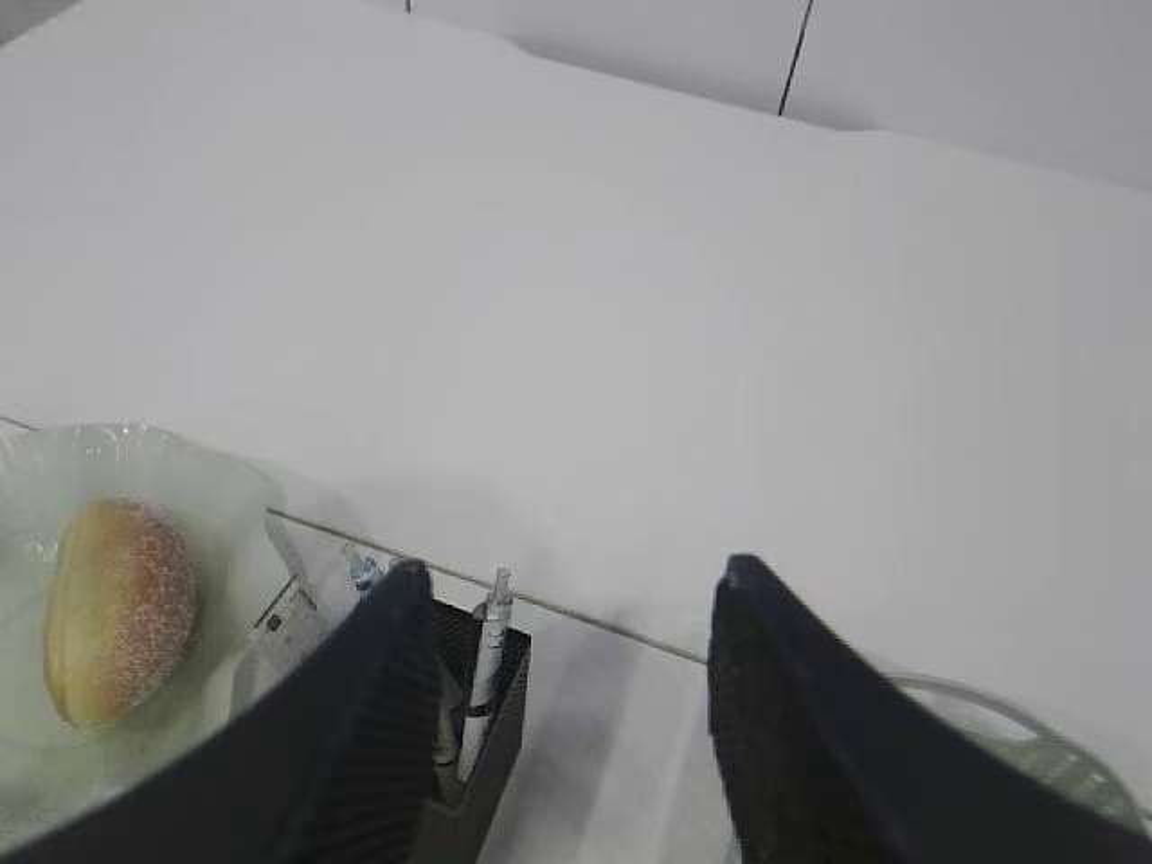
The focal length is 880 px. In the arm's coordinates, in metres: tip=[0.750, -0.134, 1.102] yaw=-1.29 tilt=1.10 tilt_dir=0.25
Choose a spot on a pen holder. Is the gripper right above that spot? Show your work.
Pen holder: at (488, 758)
Where the gripper would land: below the picture
Offset right in the picture ≈ -0.012 m
Offset up in the picture ≈ 0.046 m
Picture right, in the arm's axes = (cos(yaw), sin(yaw)) = (cos(-1.29), sin(-1.29)) = (0.277, -0.961)
Picture up, in the arm's axes = (-sin(yaw), cos(yaw)) = (0.961, 0.277)
Move = offset right × picture right + offset up × picture up = -0.012 × (0.277, -0.961) + 0.046 × (0.961, 0.277) = (0.041, 0.024) m
Target = tip + move = (0.750, -0.134) + (0.041, 0.024) = (0.791, -0.110) m
Length of the move = √(0.041² + 0.024²) = 0.048 m
Lined up (within 0.02 m)? 0.048 ≥ 0.02, so no
